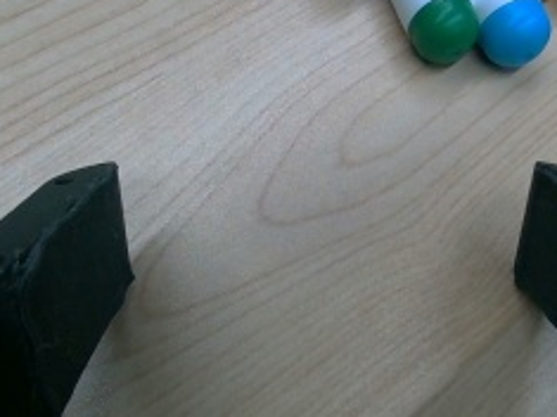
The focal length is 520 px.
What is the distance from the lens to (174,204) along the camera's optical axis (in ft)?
0.354

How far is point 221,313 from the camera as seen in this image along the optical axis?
9.8cm

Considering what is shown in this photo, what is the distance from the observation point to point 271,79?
0.121m

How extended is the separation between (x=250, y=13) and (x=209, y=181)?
0.048m

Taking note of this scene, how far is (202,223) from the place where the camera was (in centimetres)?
10.6

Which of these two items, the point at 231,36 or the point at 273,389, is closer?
the point at 273,389

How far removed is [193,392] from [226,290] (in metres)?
0.019

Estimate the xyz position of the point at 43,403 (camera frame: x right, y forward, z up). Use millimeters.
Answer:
(-30, 67, -25)

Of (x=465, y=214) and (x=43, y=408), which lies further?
(x=465, y=214)

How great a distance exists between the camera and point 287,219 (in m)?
0.106

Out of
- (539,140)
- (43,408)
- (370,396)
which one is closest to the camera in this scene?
(43,408)

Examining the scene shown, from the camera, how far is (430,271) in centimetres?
10.1

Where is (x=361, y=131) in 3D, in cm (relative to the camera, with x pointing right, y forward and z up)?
(1.9, 11.5, 1.7)

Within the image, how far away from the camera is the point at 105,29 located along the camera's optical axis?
128mm

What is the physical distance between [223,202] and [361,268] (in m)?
0.031

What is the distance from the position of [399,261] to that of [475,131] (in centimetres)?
3.6

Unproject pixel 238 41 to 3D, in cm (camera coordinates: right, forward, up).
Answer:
(-1.0, 12.6, 4.1)

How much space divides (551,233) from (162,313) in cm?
7.0

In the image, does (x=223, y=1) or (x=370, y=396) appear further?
(x=223, y=1)

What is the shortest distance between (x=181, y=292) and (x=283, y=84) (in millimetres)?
53

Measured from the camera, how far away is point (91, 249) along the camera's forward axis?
7.9 centimetres

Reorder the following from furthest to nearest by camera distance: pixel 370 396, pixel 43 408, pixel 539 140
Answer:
pixel 539 140 → pixel 370 396 → pixel 43 408

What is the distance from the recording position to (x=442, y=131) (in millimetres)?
114
